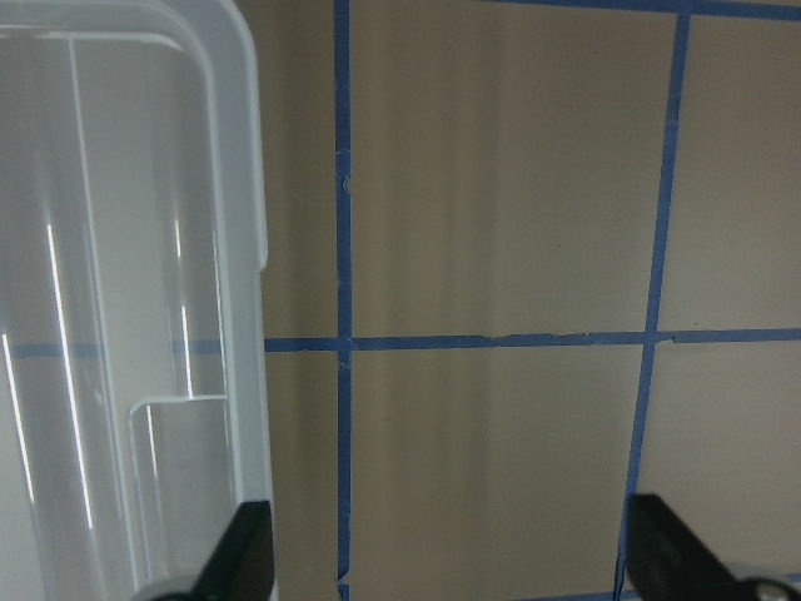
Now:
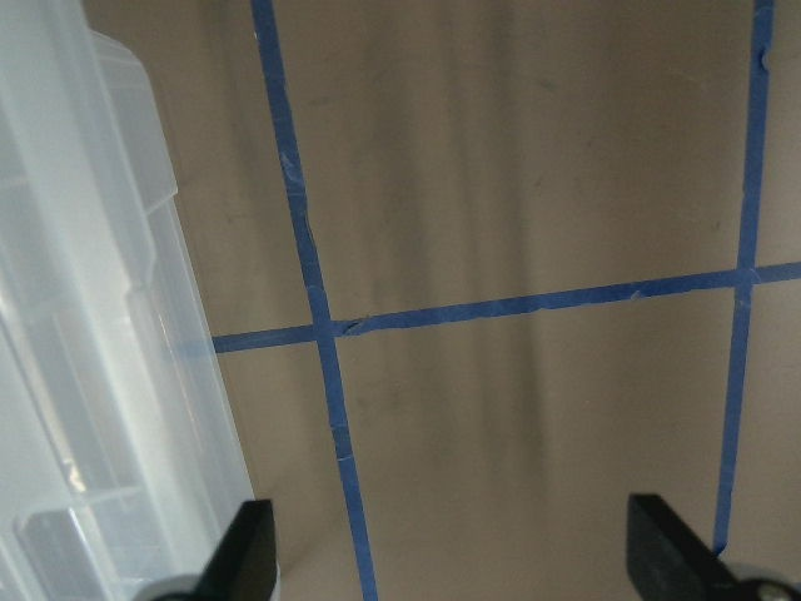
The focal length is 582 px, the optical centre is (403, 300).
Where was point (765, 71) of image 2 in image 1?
[345, 194]
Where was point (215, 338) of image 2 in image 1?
out of view
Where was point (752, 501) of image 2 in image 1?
[369, 532]
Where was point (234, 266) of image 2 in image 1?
out of view
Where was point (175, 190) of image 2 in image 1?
out of view
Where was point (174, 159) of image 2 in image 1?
out of view
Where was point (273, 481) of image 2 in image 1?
out of view
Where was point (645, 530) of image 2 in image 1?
on the gripper
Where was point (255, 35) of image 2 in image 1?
out of view
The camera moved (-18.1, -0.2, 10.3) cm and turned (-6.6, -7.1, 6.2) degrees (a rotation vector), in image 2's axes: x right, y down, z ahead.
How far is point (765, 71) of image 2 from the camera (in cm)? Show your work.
In image 1: (345, 194)
Lens distortion: small
Corrected for the turn = (345, 194) rotated by (6.6, 7.1, -6.2) degrees = (402, 127)
Shift in x = 402 − 765 = -363 px
Pixels from centre = 402 − 403 = -1 px
Depth = (focal length × move right − pixels from centre × move ahead) / shift = (582 × (-18.1) − (-1) × 10.3) / (-363) = (-10534.2 − (-10.3)) / (-363) = -10523.9 / (-363) = 29.0 cm
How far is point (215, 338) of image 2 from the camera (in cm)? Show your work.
In image 1: out of view, so can't triangulate
Estimated depth ≈ 32.4 cm
